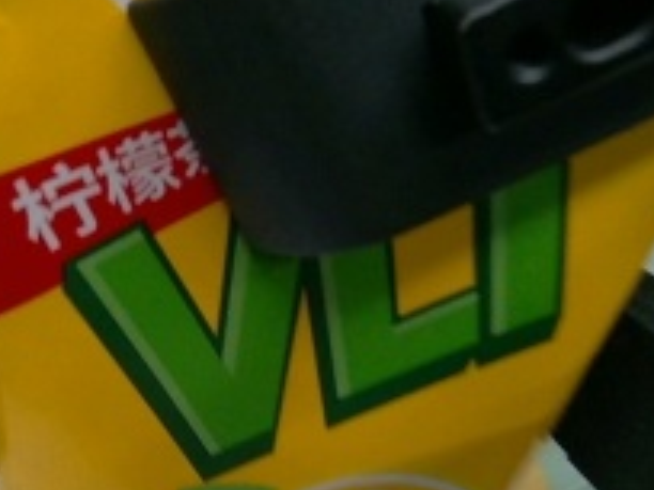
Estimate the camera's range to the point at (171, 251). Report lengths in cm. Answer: 6.9 cm
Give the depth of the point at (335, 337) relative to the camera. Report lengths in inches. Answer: 3.1 in
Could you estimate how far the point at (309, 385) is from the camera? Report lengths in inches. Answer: 3.2 in
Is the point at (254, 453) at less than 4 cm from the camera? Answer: no
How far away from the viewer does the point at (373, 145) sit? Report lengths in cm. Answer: 5.5 cm
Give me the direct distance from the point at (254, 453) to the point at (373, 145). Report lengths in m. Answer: 0.046 m
